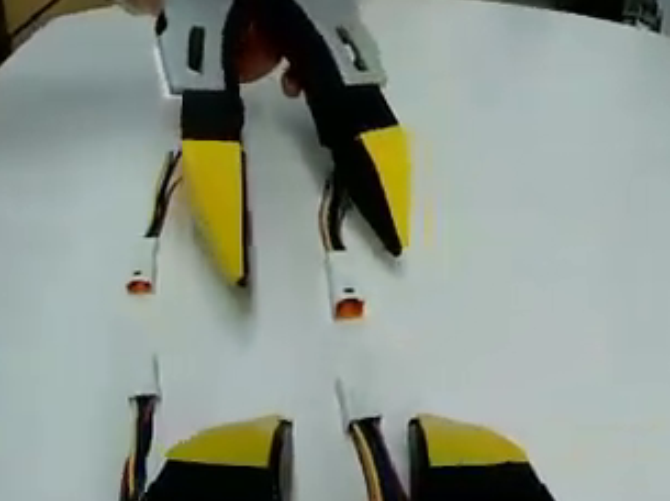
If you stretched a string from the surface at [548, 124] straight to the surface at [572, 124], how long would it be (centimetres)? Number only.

2.4

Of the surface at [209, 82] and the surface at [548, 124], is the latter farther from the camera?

yes

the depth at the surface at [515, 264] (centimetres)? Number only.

18.8

